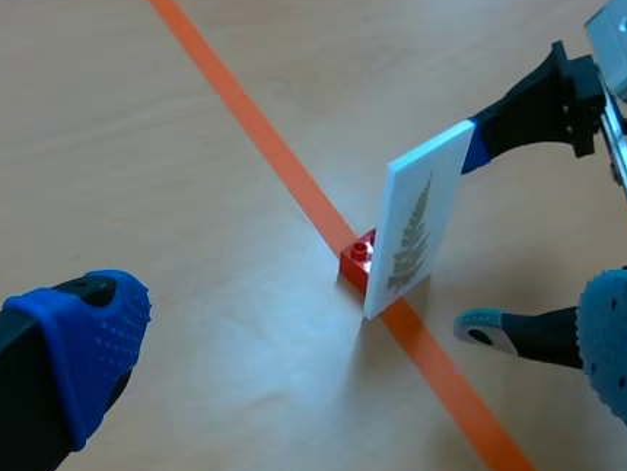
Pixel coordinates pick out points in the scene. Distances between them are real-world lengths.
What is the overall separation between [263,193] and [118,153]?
100mm

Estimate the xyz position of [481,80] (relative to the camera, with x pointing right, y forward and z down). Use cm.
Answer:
(12.8, 44.1, -11.7)

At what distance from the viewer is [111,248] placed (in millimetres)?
334

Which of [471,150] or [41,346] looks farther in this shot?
[471,150]

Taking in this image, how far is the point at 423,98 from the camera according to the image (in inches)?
16.74

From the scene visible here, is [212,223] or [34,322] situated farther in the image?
[212,223]

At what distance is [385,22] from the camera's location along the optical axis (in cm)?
47.7

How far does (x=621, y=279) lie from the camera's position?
0.309 feet

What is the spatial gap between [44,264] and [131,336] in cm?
24.9

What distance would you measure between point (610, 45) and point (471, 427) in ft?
0.603

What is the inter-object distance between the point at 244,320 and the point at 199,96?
181 mm

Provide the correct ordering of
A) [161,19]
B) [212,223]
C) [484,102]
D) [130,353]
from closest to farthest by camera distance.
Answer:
[130,353] → [212,223] → [484,102] → [161,19]

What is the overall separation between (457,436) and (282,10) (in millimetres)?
359

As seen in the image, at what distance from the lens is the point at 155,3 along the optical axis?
475mm

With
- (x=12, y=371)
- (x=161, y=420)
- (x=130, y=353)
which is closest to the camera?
(x=12, y=371)

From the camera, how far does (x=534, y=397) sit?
294 mm

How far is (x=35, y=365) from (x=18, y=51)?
0.421 meters

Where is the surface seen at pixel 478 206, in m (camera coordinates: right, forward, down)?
(0.106, 0.368, -0.018)

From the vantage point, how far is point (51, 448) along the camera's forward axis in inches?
3.46

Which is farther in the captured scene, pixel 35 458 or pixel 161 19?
pixel 161 19

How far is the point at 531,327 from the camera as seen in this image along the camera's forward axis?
234 mm

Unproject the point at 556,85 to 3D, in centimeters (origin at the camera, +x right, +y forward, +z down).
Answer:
(10.9, 26.0, -6.7)

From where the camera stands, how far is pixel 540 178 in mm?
385
